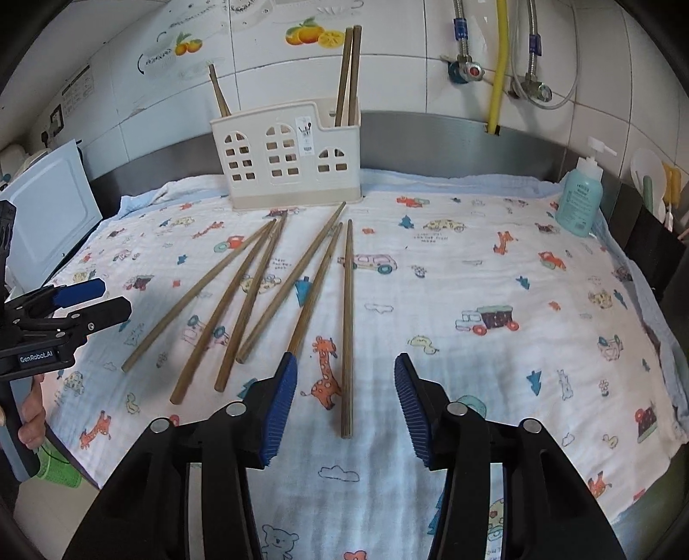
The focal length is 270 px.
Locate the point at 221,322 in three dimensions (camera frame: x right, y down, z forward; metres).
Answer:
(-0.103, 0.024, 0.205)

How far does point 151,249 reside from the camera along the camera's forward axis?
1.001ft

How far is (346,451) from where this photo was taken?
13.1cm

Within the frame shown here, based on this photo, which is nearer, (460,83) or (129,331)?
(129,331)

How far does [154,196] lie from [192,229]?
9.68 inches

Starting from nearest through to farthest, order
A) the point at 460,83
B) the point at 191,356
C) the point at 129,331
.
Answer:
the point at 191,356 < the point at 129,331 < the point at 460,83

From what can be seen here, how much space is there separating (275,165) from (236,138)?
66 mm

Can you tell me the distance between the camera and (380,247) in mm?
267

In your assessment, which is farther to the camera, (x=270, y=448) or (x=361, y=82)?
(x=361, y=82)

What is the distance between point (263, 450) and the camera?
0.065m

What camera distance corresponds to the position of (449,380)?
0.158 m

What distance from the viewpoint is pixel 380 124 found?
0.372 metres

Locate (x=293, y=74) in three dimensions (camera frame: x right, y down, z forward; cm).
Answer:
(-8.5, -37.1, 33.1)

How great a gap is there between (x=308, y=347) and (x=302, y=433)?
0.206 feet

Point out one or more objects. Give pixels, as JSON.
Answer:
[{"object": "teal soap bottle", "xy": [578, 203]}, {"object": "white appliance", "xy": [48, 206]}]

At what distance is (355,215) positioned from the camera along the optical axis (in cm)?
31.9

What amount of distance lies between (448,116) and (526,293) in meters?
0.332

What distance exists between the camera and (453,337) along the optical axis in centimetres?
18.2
